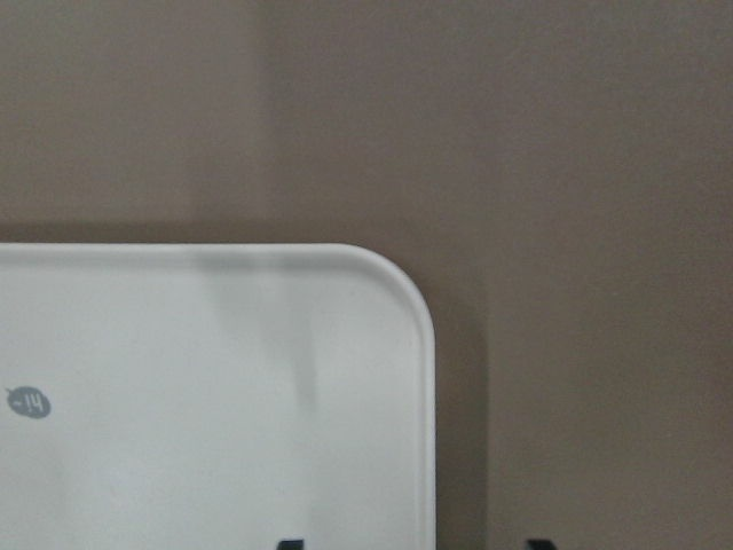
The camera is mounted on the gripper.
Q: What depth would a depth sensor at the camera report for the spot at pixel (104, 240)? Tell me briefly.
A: Depth: 22.5 cm.
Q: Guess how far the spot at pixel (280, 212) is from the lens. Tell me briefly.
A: Depth: 20.4 cm.
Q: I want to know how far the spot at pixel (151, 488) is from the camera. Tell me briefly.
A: 22.2 cm.
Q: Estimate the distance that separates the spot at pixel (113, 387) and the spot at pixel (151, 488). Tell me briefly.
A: roughly 4.5 cm
